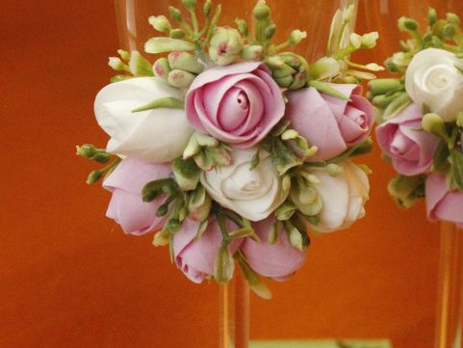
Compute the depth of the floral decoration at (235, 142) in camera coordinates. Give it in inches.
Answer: 18.4 inches
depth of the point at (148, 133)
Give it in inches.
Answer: 18.6 inches
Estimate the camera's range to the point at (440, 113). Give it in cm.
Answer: 52.1 centimeters
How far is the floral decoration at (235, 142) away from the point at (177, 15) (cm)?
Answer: 3.3 centimeters
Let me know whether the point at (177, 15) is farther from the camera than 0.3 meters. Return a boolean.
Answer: true
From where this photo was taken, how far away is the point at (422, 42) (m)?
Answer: 0.538 meters
